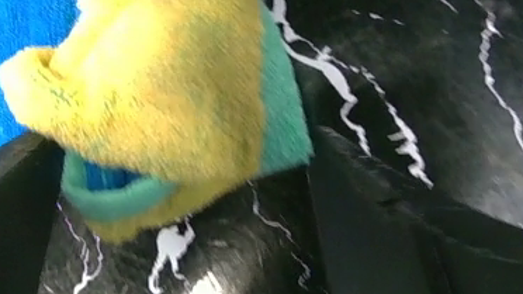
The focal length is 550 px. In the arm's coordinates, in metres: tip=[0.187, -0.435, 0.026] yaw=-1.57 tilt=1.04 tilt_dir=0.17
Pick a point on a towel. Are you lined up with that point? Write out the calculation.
Towel: at (166, 94)
Going straight down, the gripper lands at: (184, 143)
Offset right in the image ≈ 0.008 m (measured in the arm's xy plane; from this camera angle, the point appears left of the landing spot)
Offset up in the image ≈ 0.009 m
Image right, in the arm's axes = (cos(yaw), sin(yaw)) = (cos(-1.57), sin(-1.57)) = (0.001, -1.000)
Image up, in the arm's axes = (-sin(yaw), cos(yaw)) = (1.000, 0.001)
Move = offset right × image right + offset up × image up = 0.008 × (0.001, -1.000) + 0.009 × (1.000, 0.001) = (0.009, -0.008) m
Goal = tip + move = (0.187, -0.435) + (0.009, -0.008) = (0.196, -0.443) m
Distance to move = √(0.009² + (-0.008)²) = 0.012 m
Lined up (within 0.02 m)? 0.012 < 0.02, so yes
